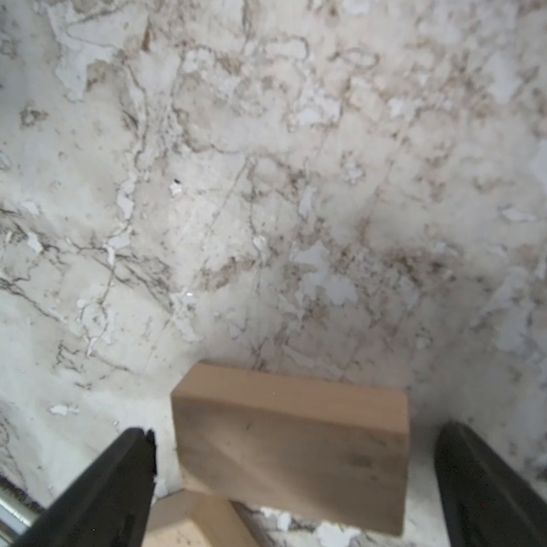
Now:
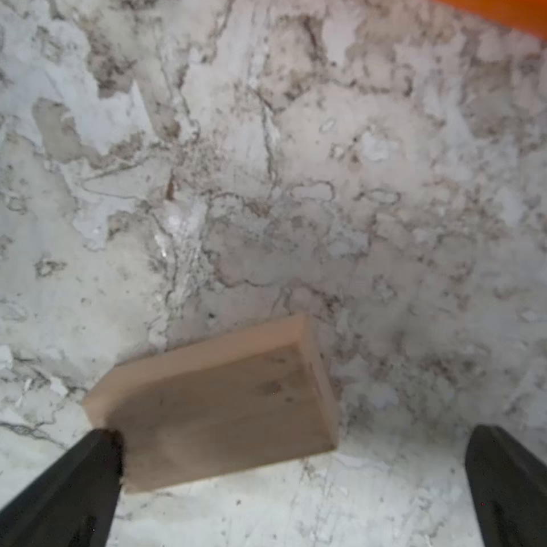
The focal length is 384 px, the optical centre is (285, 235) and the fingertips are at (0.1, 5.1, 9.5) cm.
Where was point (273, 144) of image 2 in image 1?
out of view
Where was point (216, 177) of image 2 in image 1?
[190, 27]
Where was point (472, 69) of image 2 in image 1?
out of view
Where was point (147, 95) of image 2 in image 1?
out of view
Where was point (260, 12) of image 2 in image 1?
out of view
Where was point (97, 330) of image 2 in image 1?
[71, 187]
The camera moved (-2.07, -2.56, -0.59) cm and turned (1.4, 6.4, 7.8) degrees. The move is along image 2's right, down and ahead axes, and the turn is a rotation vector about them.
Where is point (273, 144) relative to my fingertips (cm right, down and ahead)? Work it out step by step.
Same point in image 1: out of view, so can't triangulate
Estimated depth ≈ 8.8 cm
Right of the camera = (x − centre x) × depth / focal length = (273 − 285) × 8.8 / 384 = -0.3 cm
Down from the camera = (y − centre y) × depth / focal length = (144 − 235) × 8.8 / 384 = -2.1 cm
From the fingertips = (right, down, depth) − fingertips = (-0.3, -2.1, 8.8) − (0.1, 5.1, 9.5) = (-0.4, -7.2, -0.7) cm
Would closing now pinch that exact spot? no
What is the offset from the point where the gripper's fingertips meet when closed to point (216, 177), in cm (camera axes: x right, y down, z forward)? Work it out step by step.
Same point in image 1: (190, 27)
Lens distortion: small
With the camera's turn undone = (190, 27) rotated by (-1.4, -6.4, -7.8) degrees = (117, 49)
Disparity in y = 49 − 177 = -128 px
Pixels from centre = 49 − 235 = -186 px
Depth = (focal length × move down − pixels from centre × move ahead) / disparity = (384 × (-2.56) − (-186) × (-0.59)) / (-128) = (-983.04 − 109.74) / (-128) = -1092.78 / (-128) = 8.5 cm
Right of the camera = (x − centre x) × depth / focal length = (216 − 285) × 8.5 / 384 = -1.5 cm
Down from the camera = (y − centre y) × depth / focal length = (177 − 235) × 8.5 / 384 = -1.3 cm
From the fingertips = (right, down, depth) − fingertips = (-1.5, -1.3, 8.5) − (0.1, 5.1, 9.5) = (-1.6, -6.4, -1.0) cm
Would closing now pinch that exact spot? no
